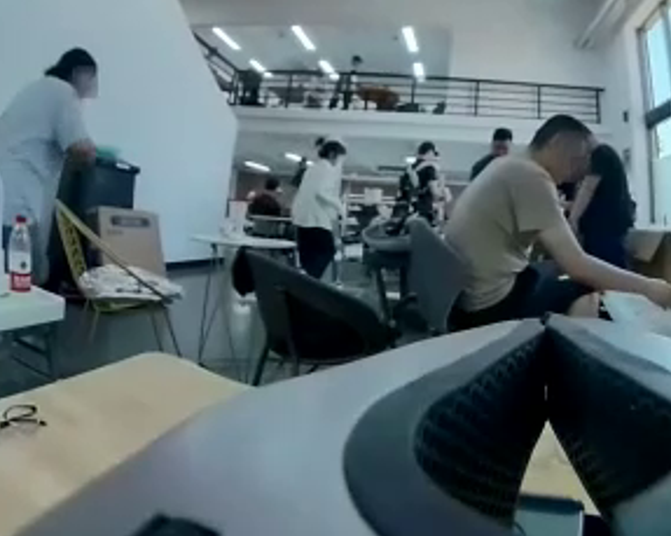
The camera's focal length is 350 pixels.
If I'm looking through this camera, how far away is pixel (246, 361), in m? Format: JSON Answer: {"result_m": 2.32}
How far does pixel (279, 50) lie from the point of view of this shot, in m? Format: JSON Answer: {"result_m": 7.36}
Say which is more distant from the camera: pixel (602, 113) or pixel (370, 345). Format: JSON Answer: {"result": "pixel (602, 113)"}
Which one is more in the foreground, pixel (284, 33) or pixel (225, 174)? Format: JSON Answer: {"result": "pixel (225, 174)"}
